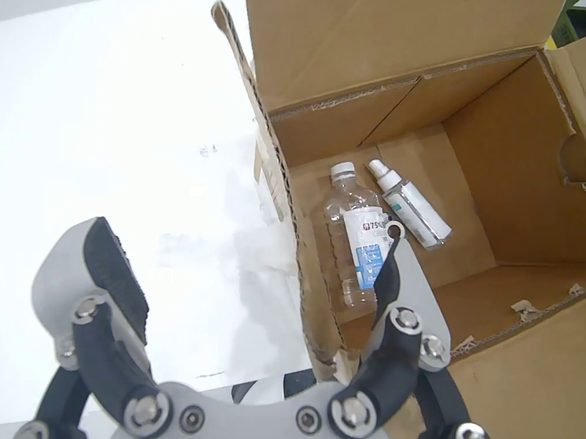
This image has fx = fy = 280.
Q1. Planning a pinch grasp: is the slim white spray bottle narrower than the 1 inch finger gap? Write 1 for yes and 0 for no.
A1. 0

Q2. What's the distance from my viewpoint to the white bench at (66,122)? Answer in a sentence.
A2. The white bench appears at a camera distance of 15.1 inches.

Q3. How distant is the blue-and-white label at (355,231) from the white bench? Answer in a sentence.
A3. In the real scene, the white bench and the blue-and-white label are separated by 16.7 inches, point to point.

Q4. distance between the slim white spray bottle at (410,206) and the open brown corrugated cardboard box at (476,110)? Answer in a sentence.
A4. From the slim white spray bottle to the open brown corrugated cardboard box it is 6.1 inches.

